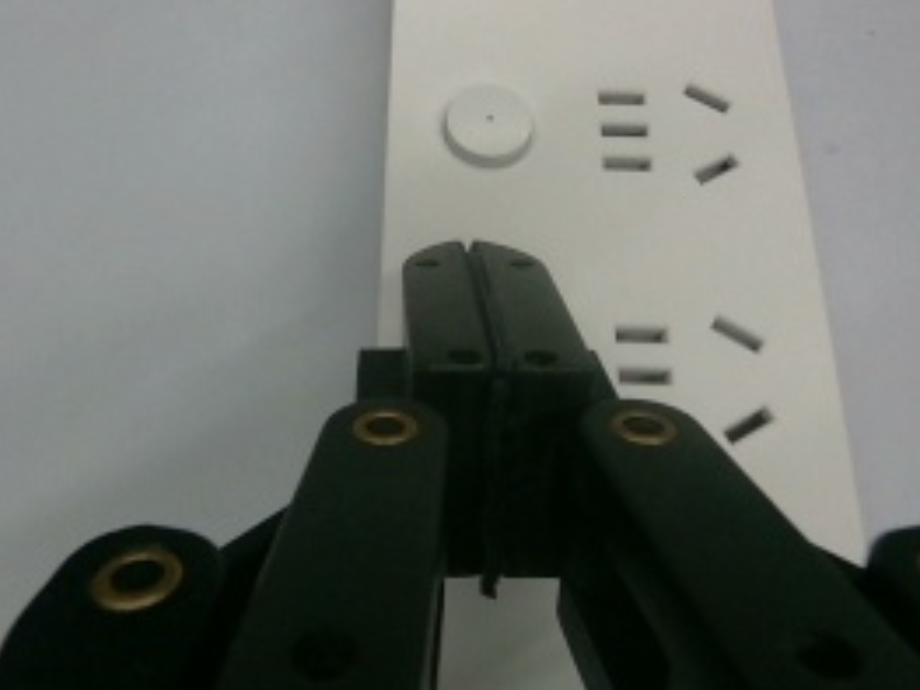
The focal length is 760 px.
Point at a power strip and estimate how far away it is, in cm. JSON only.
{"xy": [666, 204], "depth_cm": 12.4}
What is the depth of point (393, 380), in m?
0.091
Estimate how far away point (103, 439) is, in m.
0.139
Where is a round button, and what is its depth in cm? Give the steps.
Position in the image: (487, 124)
Edges: (442, 126), (533, 126)
Span in the image = 533 − 442 = 91 px
Actual span ≈ 1.5 cm
Distance = focal length × actual span / span in the image = 760 × 1.5 / 91 = 12.5 cm
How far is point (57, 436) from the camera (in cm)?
13.9
